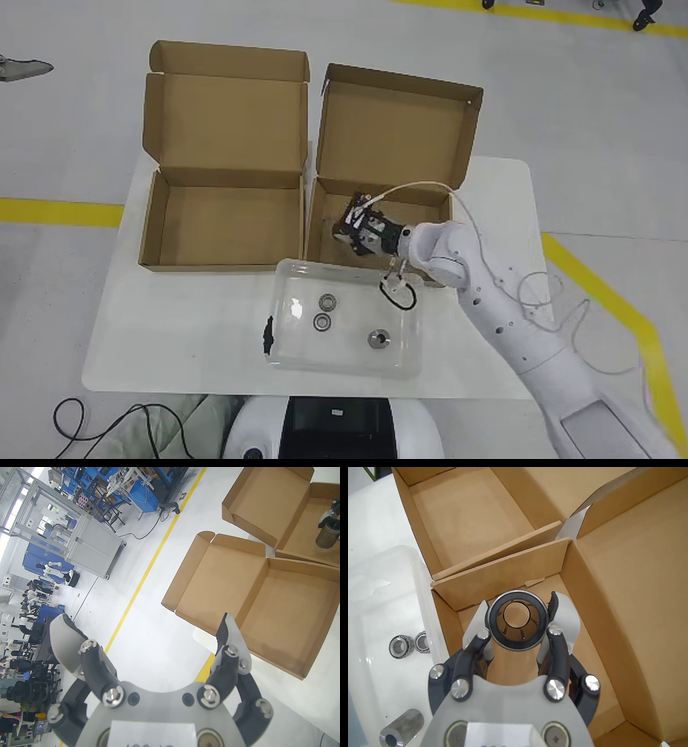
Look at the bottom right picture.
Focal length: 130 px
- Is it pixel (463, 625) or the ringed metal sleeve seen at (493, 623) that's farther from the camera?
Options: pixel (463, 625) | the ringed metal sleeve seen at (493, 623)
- pixel (463, 625)
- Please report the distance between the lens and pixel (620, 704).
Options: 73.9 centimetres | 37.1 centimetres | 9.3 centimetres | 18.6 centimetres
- 18.6 centimetres
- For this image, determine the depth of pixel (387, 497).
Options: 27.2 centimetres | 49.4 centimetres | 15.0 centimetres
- 27.2 centimetres
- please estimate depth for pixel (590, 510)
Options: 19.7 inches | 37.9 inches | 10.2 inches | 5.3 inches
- 5.3 inches
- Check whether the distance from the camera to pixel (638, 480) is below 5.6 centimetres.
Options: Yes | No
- No
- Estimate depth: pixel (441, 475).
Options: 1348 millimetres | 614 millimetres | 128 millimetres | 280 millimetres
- 280 millimetres
